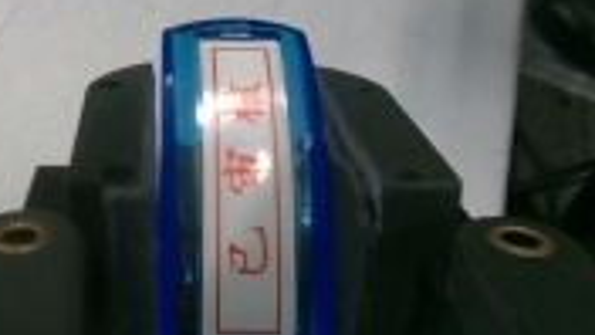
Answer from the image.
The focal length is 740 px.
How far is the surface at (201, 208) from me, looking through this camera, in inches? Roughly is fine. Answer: about 4 in
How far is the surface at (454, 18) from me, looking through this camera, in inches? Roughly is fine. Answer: about 14 in
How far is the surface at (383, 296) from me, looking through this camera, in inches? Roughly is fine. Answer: about 3 in
